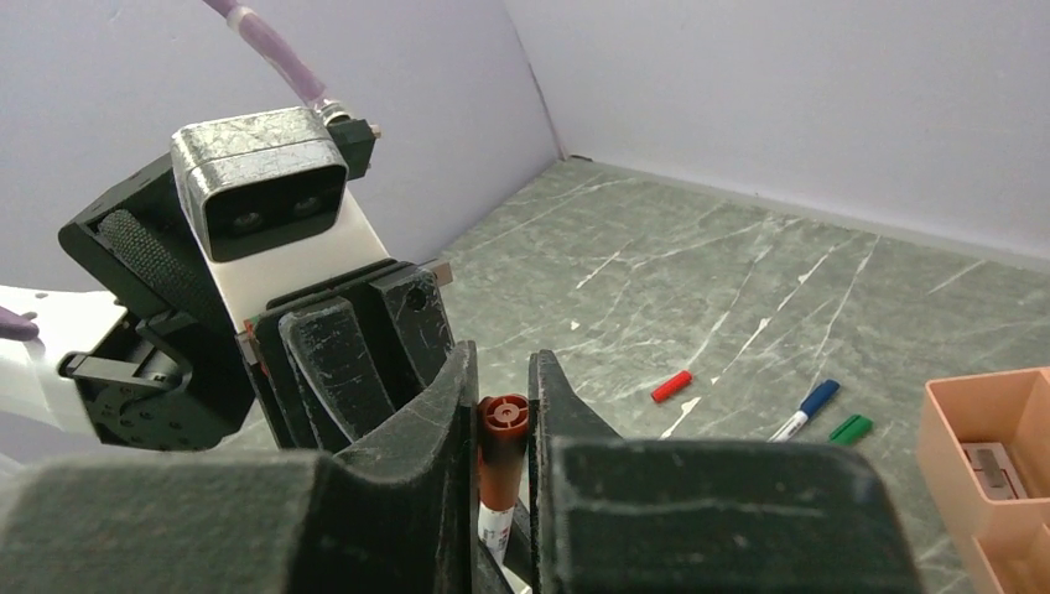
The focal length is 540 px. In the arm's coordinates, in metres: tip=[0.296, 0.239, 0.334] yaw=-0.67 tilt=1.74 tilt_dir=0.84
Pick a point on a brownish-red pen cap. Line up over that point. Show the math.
Brownish-red pen cap: pixel (504, 427)
Going straight down, the gripper lands: below the image
Error right in the image ≈ 0.002 m
Error up in the image ≈ -0.030 m, after correcting for the viewing angle (in raw pixels, the point is above the landing spot)
Image right, in the arm's axes = (cos(yaw), sin(yaw)) = (cos(-0.67), sin(-0.67)) = (0.784, -0.621)
Image up, in the arm's axes = (-sin(yaw), cos(yaw)) = (0.621, 0.784)
Move = error right * image right + error up * image up = 0.002 * (0.784, -0.621) + (-0.030) * (0.621, 0.784) = (-0.017, -0.025) m
Target = tip + move = (0.296, 0.239) + (-0.017, -0.025) = (0.279, 0.214) m
Length of the move = sqrt((-0.017)^2 + (-0.025)^2) = 0.030 m
Lined up before the move (within 0.02 m)? 0.030 >= 0.02, so no
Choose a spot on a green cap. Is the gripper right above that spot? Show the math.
Green cap: pixel (850, 428)
Going straight down, the gripper lands: below the image
Error right in the image ≈ 0.160 m
Error up in the image ≈ 0.155 m
Image right, in the arm's axes = (cos(yaw), sin(yaw)) = (cos(-0.67), sin(-0.67)) = (0.784, -0.621)
Image up, in the arm's axes = (-sin(yaw), cos(yaw)) = (0.621, 0.784)
Move = error right * image right + error up * image up = 0.160 * (0.784, -0.621) + 0.155 * (0.621, 0.784) = (0.222, 0.022) m
Target = tip + move = (0.296, 0.239) + (0.222, 0.022) = (0.518, 0.261) m
Length of the move = sqrt(0.222^2 + 0.022^2) = 0.223 m
Lined up (within 0.02 m)? 0.223 >= 0.02, so no
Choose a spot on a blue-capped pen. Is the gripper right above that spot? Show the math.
Blue-capped pen: pixel (809, 410)
Going straight down, the gripper lands: below the image
Error right in the image ≈ 0.139 m
Error up in the image ≈ 0.180 m
Image right, in the arm's axes = (cos(yaw), sin(yaw)) = (cos(-0.67), sin(-0.67)) = (0.784, -0.621)
Image up, in the arm's axes = (-sin(yaw), cos(yaw)) = (0.621, 0.784)
Move = error right * image right + error up * image up = 0.139 * (0.784, -0.621) + 0.180 * (0.621, 0.784) = (0.221, 0.055) m
Target = tip + move = (0.296, 0.239) + (0.221, 0.055) = (0.517, 0.294) m
Length of the move = sqrt(0.221^2 + 0.055^2) = 0.228 m
Lined up (within 0.02 m)? 0.228 >= 0.02, so no
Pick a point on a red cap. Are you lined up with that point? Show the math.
Red cap: pixel (672, 385)
Going straight down, the gripper lands: below the image
Error right in the image ≈ 0.035 m
Error up in the image ≈ 0.238 m
Image right, in the arm's axes = (cos(yaw), sin(yaw)) = (cos(-0.67), sin(-0.67)) = (0.784, -0.621)
Image up, in the arm's axes = (-sin(yaw), cos(yaw)) = (0.621, 0.784)
Move = error right * image right + error up * image up = 0.035 * (0.784, -0.621) + 0.238 * (0.621, 0.784) = (0.175, 0.165) m
Target = tip + move = (0.296, 0.239) + (0.175, 0.165) = (0.471, 0.404) m
Length of the move = sqrt(0.175^2 + 0.165^2) = 0.241 m
Lined up (within 0.02 m)? 0.241 >= 0.02, so no
